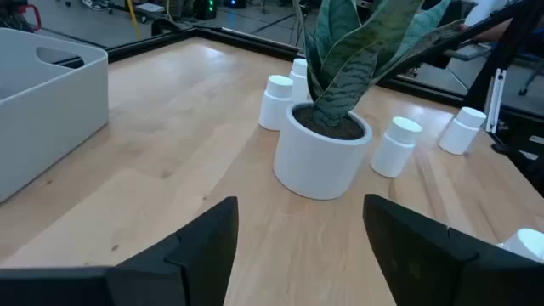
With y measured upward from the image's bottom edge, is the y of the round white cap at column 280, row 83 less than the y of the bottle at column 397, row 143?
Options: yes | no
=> no
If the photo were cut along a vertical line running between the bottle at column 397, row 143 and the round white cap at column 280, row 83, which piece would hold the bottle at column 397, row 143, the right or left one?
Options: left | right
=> right
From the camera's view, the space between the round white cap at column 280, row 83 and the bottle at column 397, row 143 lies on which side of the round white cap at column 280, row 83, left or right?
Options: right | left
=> right
